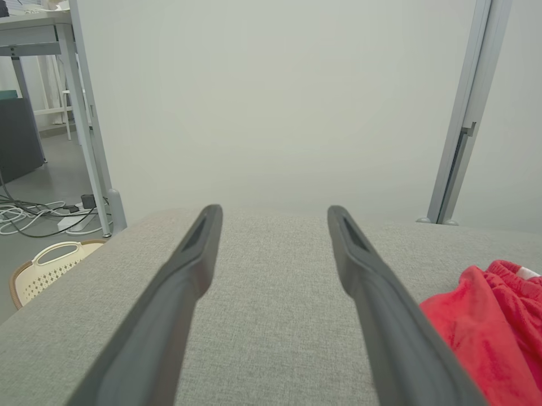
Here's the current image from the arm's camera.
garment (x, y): (515, 316)
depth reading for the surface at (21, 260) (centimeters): 102.5
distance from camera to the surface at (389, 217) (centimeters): 77.0
